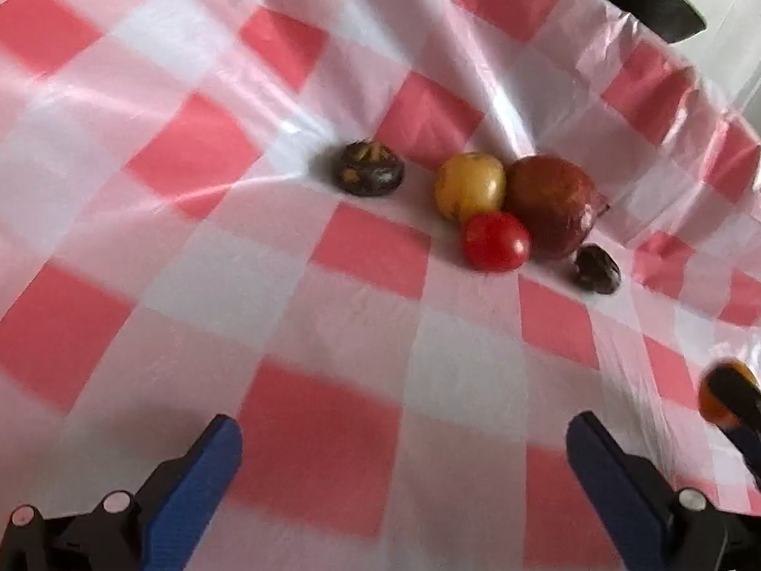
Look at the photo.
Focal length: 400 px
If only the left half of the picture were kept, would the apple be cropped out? yes
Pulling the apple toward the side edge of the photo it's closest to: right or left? right
